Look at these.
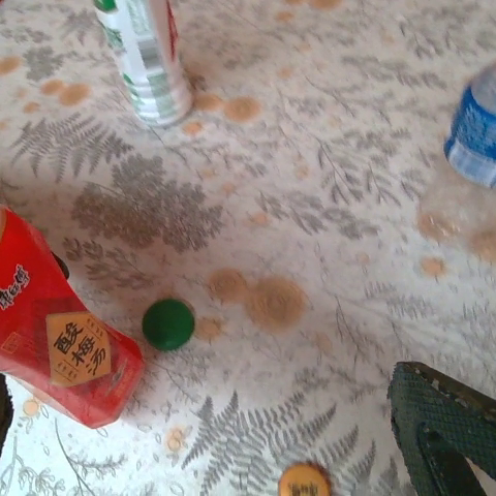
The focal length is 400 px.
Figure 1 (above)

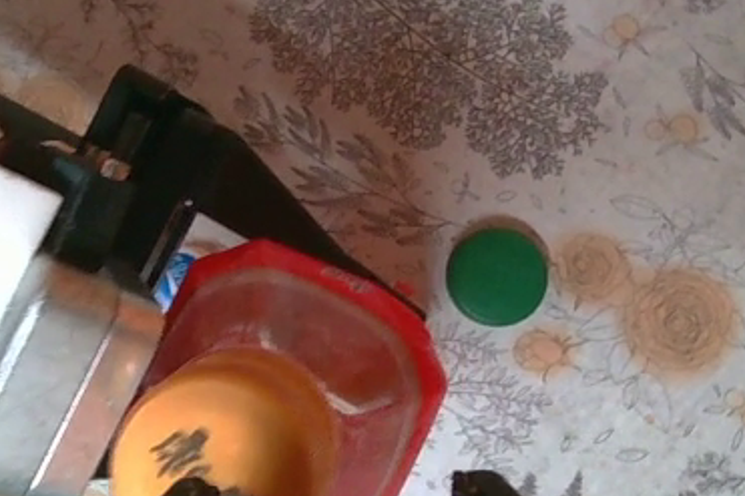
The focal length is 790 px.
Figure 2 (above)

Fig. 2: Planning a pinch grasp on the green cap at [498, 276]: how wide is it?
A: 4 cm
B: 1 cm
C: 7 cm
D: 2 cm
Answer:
A
